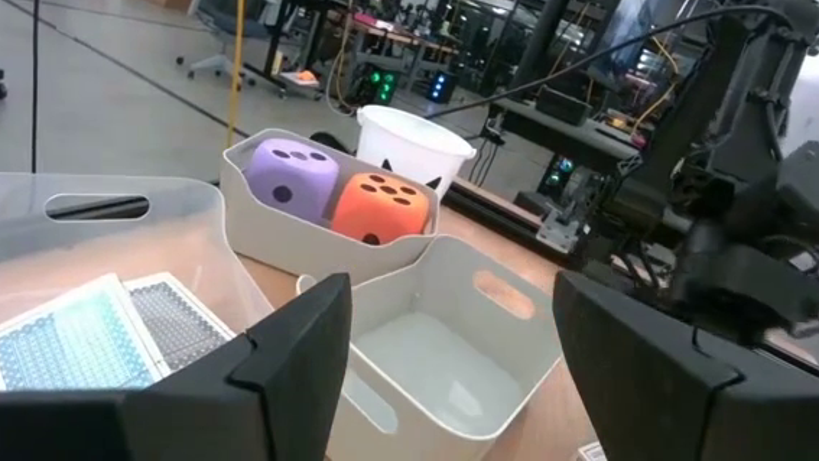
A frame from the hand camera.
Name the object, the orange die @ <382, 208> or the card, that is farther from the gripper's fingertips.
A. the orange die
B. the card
A.
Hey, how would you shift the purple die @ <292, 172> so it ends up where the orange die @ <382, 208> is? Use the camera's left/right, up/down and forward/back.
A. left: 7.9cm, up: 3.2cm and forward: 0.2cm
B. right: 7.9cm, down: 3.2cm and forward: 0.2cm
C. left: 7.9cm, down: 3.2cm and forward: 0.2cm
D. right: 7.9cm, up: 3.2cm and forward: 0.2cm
B.
